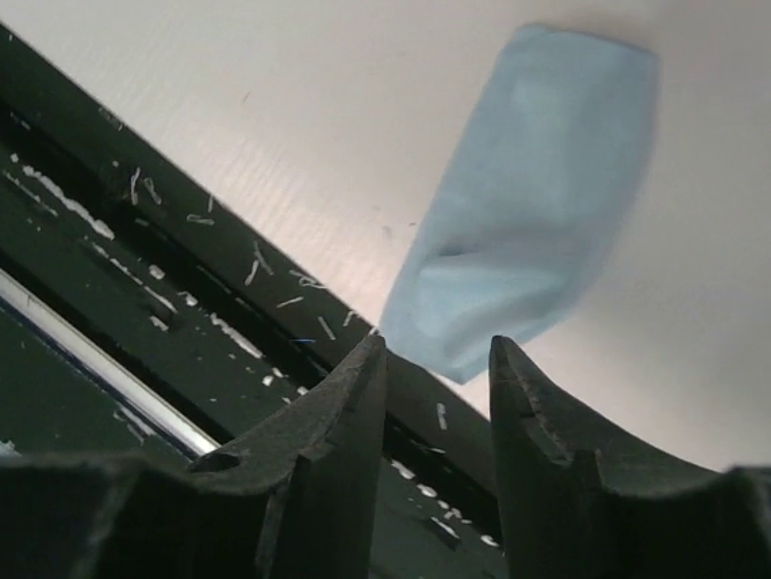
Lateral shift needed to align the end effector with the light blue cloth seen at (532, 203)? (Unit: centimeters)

Right 3.6cm.

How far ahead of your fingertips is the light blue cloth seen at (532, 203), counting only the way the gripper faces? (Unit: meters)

0.078m.

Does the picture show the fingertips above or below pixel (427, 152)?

Below.

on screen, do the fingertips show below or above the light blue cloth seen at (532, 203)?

Below.

